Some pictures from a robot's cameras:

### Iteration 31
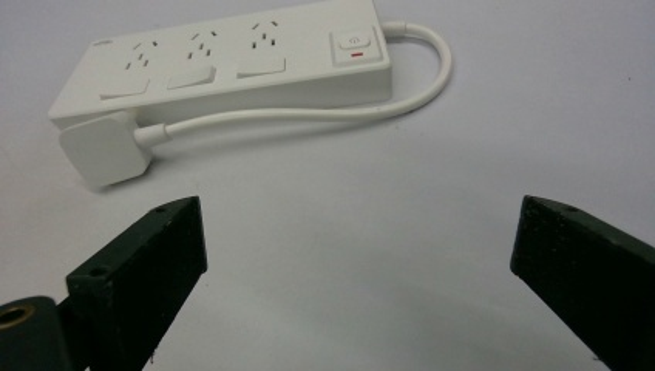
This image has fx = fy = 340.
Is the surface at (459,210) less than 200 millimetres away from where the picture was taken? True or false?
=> true

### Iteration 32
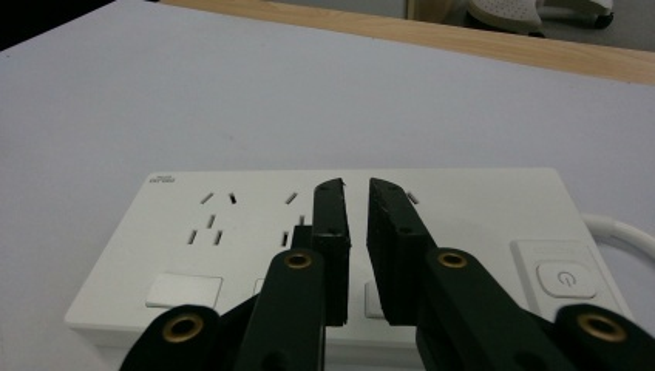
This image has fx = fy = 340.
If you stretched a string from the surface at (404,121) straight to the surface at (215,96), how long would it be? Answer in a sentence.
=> The vector from the surface at (404,121) to the surface at (215,96) has a length of 158 millimetres.
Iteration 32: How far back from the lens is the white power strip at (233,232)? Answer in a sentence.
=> Relative to the camera, the white power strip at (233,232) sits at a depth of 153 millimetres.
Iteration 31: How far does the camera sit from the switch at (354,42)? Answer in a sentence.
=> The depth of the switch at (354,42) is 201 millimetres.
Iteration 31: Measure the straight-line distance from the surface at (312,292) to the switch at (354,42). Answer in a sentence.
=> The surface at (312,292) and the switch at (354,42) are 145 millimetres apart.
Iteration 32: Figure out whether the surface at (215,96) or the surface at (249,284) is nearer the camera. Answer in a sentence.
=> From the camera's viewpoint, the closer of the surface at (249,284) and the surface at (215,96) is the surface at (249,284).
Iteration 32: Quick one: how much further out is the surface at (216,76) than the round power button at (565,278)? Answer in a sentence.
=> The range offset of the surface at (216,76) beyond the round power button at (565,278) is 184 millimetres.
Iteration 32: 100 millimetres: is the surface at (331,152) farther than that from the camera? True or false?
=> true
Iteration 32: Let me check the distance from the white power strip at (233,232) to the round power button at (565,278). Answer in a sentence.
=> Between the white power strip at (233,232) and the round power button at (565,278), the distance is 134 millimetres.
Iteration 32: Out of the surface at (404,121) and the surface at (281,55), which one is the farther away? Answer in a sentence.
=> Of the surface at (404,121) and the surface at (281,55), the camera is farther from the surface at (281,55).
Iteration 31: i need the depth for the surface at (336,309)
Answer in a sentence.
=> The camera is separated from the surface at (336,309) by 137 millimetres.
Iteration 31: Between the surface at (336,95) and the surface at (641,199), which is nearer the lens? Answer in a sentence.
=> Of the surface at (641,199) and the surface at (336,95), nearest the camera position is the surface at (641,199).
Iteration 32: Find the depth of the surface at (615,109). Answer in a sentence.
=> The range from the camera to the surface at (615,109) is 219 millimetres.
